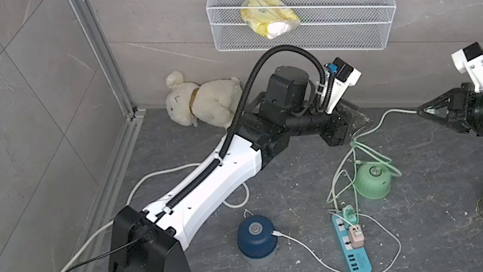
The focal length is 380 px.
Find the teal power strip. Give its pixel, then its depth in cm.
(358, 264), 87.6 cm
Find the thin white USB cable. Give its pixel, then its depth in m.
(397, 239), 0.939 m
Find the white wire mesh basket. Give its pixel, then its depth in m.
(326, 19), 0.906 m
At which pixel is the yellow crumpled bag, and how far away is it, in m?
(266, 13), 0.866 m
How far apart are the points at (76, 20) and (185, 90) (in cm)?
32.3
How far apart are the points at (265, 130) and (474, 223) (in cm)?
67.2
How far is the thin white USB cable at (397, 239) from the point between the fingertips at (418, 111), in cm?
38.5
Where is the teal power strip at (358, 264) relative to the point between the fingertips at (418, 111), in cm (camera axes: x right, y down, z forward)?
-7.8, 33.4, 18.4
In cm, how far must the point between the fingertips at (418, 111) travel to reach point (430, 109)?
2.2
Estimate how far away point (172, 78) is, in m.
1.141
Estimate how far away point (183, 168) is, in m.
1.084
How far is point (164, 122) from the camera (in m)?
1.188
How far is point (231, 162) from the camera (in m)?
0.551
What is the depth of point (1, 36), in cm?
73.7
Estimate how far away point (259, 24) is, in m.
0.864
